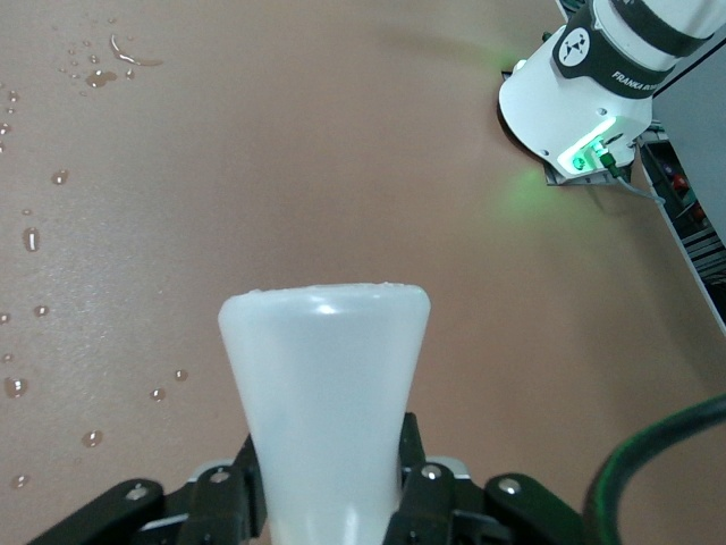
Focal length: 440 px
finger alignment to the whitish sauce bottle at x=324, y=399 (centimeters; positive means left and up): 0, 3
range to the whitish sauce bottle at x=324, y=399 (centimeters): 13
